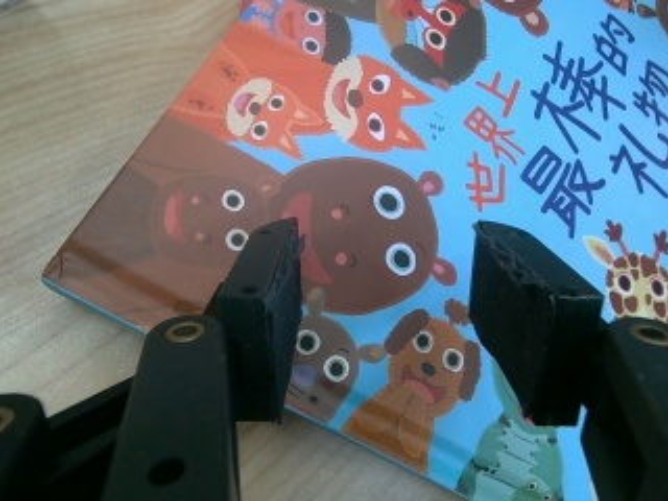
### Is the spot at pixel (618, 360) more remote from the camera than the spot at pixel (527, 474)? Write 1 for yes and 0 for no.
0

### Roughly how far is the spot at pixel (589, 186) from the spot at pixel (303, 105) in the actual scene?
9.9 centimetres

### Depth to the spot at pixel (406, 24), please.
14.1 centimetres

